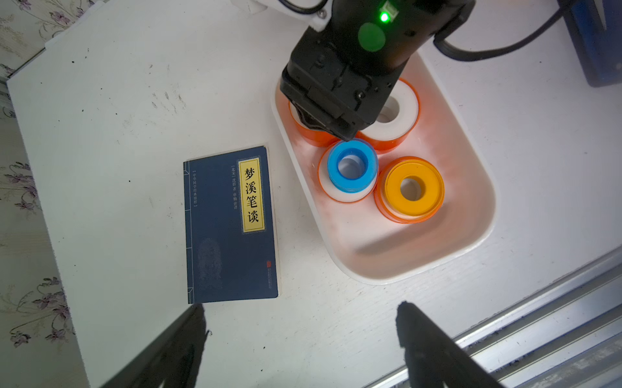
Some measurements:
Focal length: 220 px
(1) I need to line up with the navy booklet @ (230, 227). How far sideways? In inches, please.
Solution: Roughly 4.1 in to the left.
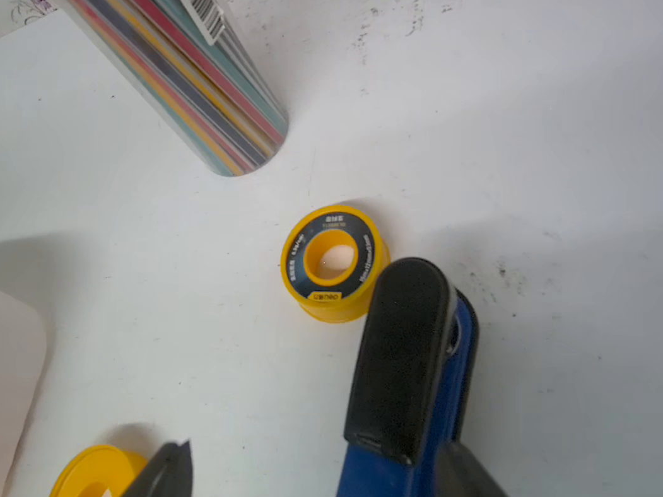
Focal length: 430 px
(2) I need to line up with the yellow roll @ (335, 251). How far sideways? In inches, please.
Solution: Roughly 0.6 in to the right.
